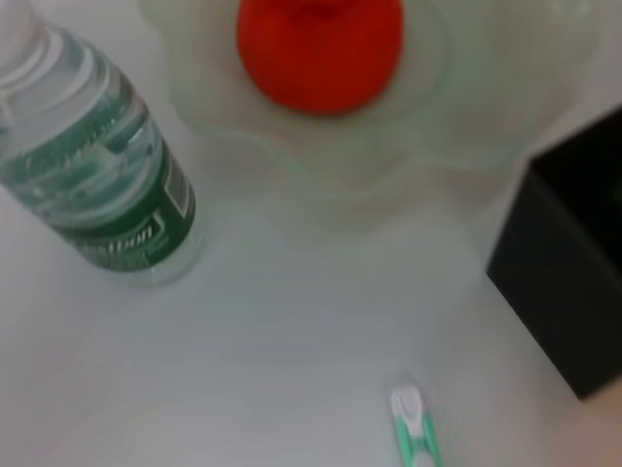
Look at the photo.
Say the depth of the plate at <504, 80>. Report lengths in millimeters. Roughly is fine. Don't use digits.

three hundred sixty-five millimetres

How far does the camera sit from the bottle at <74, 184>, in millimeters? Roughly is fine. Don't use digits.

two hundred forty-nine millimetres

distance from camera to the pen holder at <608, 265>, in millimeters? Roughly is fine. Don't use digits.

two hundred fifteen millimetres

The pen holder at <608, 265> is how far from the plate at <504, 80>, in millimeters? Roughly is fine. Don't use digits.

one hundred seventy-five millimetres

How long would a straight line from the bottle at <74, 184> to pixel <532, 398> be, in millimeters? Roughly is fine. Don't use digits.

two hundred nine millimetres

Give the depth of pixel <34, 125> relative to the camera. Report lengths in millimeters. Roughly is fine. Don't use digits.

two hundred twenty-seven millimetres

Give me the depth of pixel <51, 262>. Report lengths in millimeters. Roughly is fine. Don't use digits.

three hundred fifty-two millimetres

When you look at this picture and think about how far things are from the camera, which would you say is nearer, pixel <590, 378> or pixel <348, 8>?

pixel <590, 378>

